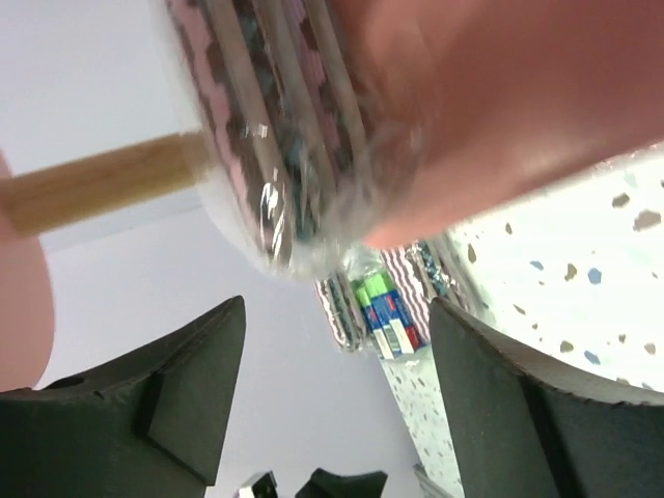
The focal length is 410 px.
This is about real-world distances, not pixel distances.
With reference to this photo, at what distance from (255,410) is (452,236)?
614mm

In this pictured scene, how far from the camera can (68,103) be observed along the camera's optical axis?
0.735m

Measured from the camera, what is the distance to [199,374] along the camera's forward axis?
0.100 meters

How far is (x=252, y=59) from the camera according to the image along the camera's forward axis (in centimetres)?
12.9

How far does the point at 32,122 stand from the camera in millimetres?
730

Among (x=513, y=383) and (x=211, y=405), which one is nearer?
(x=513, y=383)

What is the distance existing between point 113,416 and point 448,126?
10.4 centimetres

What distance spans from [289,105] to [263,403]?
33.20 inches

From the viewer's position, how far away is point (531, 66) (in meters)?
0.088

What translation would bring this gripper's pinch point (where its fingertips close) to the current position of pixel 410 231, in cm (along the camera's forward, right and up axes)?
(0.9, 2.8, 2.7)

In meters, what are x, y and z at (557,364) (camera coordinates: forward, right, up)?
(0.083, 0.045, -0.023)

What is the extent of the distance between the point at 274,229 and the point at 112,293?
0.828 m

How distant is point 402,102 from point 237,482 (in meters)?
0.910

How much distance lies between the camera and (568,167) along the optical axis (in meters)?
0.091

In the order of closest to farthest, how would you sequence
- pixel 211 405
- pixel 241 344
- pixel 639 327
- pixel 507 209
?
pixel 211 405 → pixel 241 344 → pixel 639 327 → pixel 507 209

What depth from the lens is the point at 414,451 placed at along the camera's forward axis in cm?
94.7

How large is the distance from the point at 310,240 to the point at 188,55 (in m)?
0.072

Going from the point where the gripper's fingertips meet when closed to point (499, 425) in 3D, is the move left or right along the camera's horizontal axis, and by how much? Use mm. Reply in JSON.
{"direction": "right", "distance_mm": 34}

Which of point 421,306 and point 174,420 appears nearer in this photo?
point 174,420

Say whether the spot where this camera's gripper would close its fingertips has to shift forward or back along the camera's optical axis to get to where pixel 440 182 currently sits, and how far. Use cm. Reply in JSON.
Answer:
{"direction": "back", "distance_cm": 2.1}

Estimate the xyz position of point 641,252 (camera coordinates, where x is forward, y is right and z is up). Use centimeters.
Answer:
(27.9, 20.8, 0.2)

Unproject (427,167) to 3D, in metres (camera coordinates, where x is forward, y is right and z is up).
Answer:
(0.131, 0.028, 0.028)

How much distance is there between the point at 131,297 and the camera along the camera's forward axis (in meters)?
0.840

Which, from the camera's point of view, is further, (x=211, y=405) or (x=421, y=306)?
(x=421, y=306)

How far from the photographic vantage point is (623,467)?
53 millimetres

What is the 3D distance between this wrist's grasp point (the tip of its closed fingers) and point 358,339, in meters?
0.528

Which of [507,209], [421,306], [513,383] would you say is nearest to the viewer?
[513,383]
